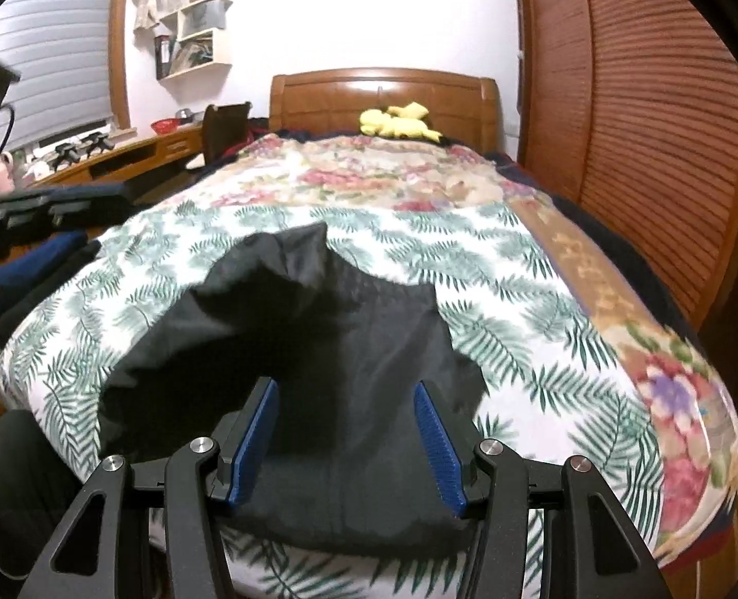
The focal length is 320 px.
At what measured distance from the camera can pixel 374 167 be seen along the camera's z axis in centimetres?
126.1

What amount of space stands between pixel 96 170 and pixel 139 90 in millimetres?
996

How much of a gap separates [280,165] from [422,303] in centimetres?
119.3

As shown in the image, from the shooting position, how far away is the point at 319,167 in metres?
1.255

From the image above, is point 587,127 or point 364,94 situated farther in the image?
point 364,94

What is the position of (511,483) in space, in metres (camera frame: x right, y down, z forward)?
(0.036, 0.045, 0.063)

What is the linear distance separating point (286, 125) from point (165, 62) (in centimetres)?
116.4

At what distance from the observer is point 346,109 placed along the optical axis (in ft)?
5.753

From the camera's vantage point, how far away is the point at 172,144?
1.509 meters

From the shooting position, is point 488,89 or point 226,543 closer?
point 226,543

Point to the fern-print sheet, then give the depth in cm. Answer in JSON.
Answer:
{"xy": [534, 292], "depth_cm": 43.2}

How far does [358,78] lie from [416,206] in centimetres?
149.6

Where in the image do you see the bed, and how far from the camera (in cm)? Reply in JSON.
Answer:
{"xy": [385, 91], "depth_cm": 169.0}

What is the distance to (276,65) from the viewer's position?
1714 millimetres

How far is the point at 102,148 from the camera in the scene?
1.111 meters

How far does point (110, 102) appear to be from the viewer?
4.087 ft

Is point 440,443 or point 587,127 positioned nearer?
point 440,443

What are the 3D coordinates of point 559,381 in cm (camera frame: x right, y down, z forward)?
(20.4, 8.5, 28.6)

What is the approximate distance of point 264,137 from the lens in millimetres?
1619
